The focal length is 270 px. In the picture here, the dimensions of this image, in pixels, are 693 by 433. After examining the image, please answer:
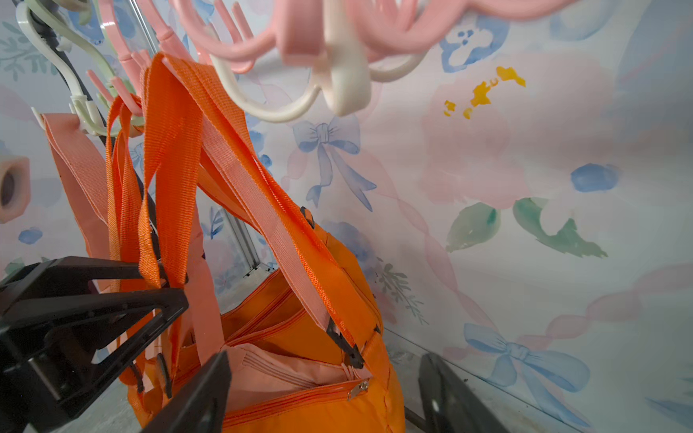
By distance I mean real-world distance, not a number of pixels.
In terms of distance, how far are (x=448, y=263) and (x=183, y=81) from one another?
0.378 m

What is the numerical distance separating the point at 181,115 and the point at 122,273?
11.4 centimetres

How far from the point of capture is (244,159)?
0.168 m

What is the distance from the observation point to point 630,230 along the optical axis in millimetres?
266

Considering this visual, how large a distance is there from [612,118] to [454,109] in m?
0.128

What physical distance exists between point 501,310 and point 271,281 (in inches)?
13.87

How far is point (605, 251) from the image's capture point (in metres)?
0.285

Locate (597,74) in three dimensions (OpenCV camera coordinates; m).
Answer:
(0.204, -0.108, 0.232)

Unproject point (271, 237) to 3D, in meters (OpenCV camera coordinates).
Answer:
(-0.062, 0.016, 0.212)

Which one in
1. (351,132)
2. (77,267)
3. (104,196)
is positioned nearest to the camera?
(77,267)

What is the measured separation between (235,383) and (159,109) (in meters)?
0.309

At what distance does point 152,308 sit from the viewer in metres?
0.163

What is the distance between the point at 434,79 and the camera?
303 mm

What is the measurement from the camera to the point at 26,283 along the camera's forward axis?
14.6 centimetres

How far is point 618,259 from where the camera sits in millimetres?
282

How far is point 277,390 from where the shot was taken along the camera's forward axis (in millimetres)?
345

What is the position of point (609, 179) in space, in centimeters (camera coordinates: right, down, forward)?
(23.7, -3.1, 25.8)

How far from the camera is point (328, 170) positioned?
46.3 cm

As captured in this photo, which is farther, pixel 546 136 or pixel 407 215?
pixel 407 215

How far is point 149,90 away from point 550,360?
51.1 cm

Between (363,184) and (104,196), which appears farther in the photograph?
(363,184)

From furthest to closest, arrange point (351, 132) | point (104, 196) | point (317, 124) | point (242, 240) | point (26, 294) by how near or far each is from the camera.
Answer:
point (242, 240) → point (317, 124) → point (351, 132) → point (104, 196) → point (26, 294)
